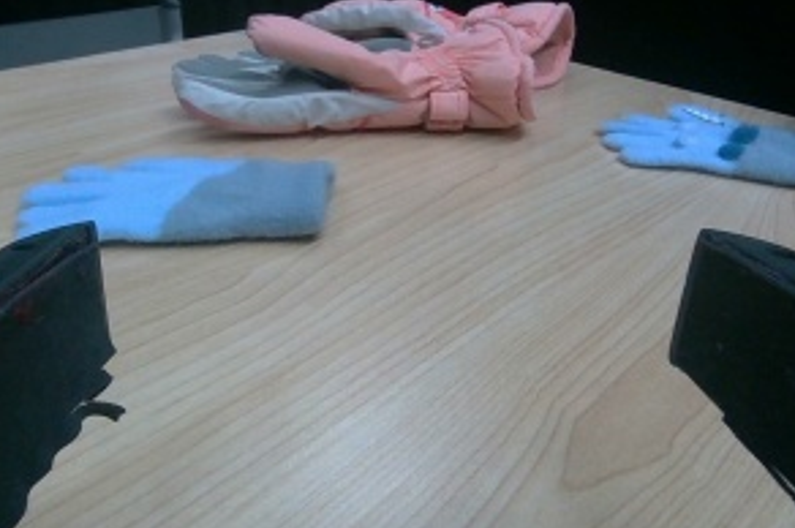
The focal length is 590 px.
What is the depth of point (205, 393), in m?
0.173
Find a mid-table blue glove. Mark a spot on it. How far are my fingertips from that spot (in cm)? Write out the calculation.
Where the fingertips would meet: at (388, 263), depth: about 11.2 cm
Mid-table blue glove: at (178, 197), depth: about 25.8 cm
Ahead = object depth - fingertip depth = 25.8 - 11.2 = 14.6 cm
Right of the fingertips: about -7.8 cm
Down from the fingertips: about -2.0 cm
Distance = sqrt(ahead^2 + right^2 + down^2) = sqrt(14.6^2 + (-7.8)^2 + (-2.0)^2) = 16.7 cm
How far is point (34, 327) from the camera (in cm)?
7.4
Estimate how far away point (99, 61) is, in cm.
47.4
